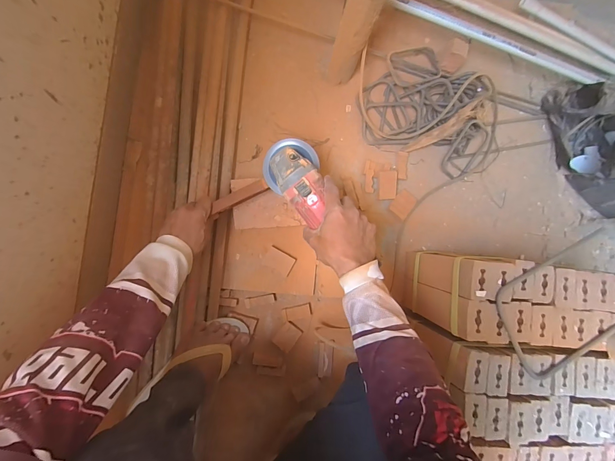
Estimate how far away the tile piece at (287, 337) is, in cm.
64.2
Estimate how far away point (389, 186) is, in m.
0.667
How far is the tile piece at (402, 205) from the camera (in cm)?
69.2
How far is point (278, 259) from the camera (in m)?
0.633
